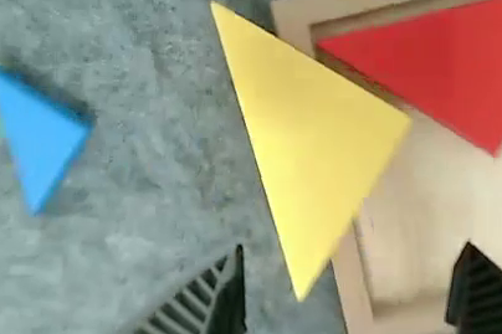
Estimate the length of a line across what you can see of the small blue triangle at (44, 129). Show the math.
True span ≈ 2.5 cm
Edges: (9, 141), (82, 118)
Span in pixels = √((82 − 9)² + (141 − 118)²) = 77 px
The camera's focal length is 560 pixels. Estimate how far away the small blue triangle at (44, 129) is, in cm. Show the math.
Depth = focal length × true span / span in pixels = 560 × 2.5 / 77 = 18.2 cm
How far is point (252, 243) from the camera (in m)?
0.192
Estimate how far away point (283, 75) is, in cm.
15.8
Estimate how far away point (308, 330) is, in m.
0.200
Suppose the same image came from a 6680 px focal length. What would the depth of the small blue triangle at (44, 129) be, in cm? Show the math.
Depth = focal length × true span / span in pixels = 6680 × 2.5 / 77 = 216.9 cm
